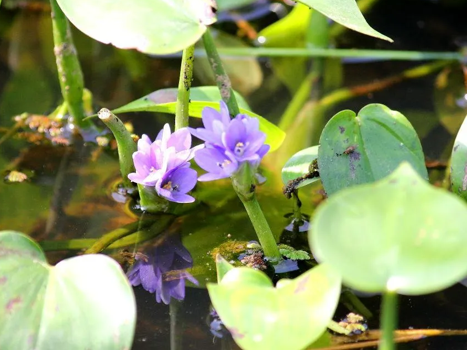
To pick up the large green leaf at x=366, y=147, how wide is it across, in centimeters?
5
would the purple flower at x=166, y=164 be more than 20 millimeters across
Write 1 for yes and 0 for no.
1
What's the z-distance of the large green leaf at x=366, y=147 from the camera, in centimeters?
43
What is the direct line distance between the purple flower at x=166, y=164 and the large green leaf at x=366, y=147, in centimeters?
10
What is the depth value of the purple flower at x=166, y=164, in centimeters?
43
